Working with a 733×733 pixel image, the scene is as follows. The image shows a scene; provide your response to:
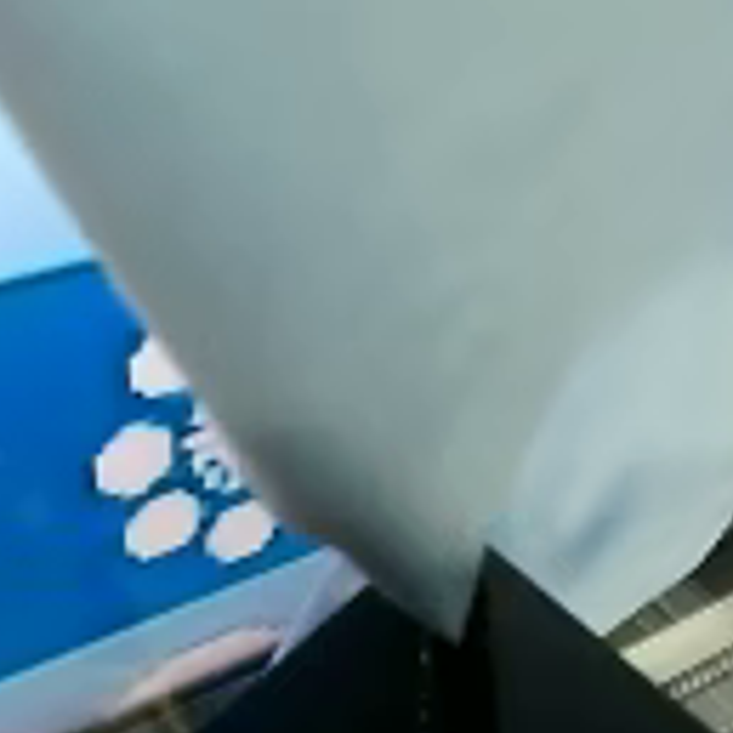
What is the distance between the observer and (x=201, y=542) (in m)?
0.242

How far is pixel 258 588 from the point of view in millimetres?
256

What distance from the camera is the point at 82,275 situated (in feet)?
0.650

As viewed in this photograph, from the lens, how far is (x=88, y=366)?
20.8 cm

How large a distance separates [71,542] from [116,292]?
0.047 meters

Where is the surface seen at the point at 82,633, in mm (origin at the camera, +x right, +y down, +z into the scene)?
(-49, 46, 237)

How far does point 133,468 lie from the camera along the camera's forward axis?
224 millimetres

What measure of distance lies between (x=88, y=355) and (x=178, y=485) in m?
0.034

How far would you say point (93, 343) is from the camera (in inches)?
8.12

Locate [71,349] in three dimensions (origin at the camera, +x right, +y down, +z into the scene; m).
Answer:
(-0.044, -0.003, 0.205)

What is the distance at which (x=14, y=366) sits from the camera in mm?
201

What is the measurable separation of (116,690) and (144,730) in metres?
0.016

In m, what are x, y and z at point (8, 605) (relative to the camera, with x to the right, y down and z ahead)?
(-0.058, 0.039, 0.224)

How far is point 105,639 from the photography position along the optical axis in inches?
9.50

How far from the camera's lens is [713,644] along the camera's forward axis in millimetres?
362

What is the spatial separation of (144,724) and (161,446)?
2.65 inches

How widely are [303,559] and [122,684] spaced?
0.040 metres
